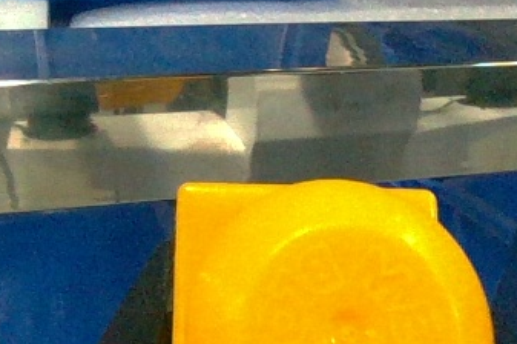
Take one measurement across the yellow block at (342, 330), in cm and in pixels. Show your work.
True size ≈ 3.5 cm
Endpoints: (172, 330), (493, 330)
Apparent size = 493 - 172 = 321 px
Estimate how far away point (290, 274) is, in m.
0.061
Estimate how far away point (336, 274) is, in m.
0.061
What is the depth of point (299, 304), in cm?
6.1
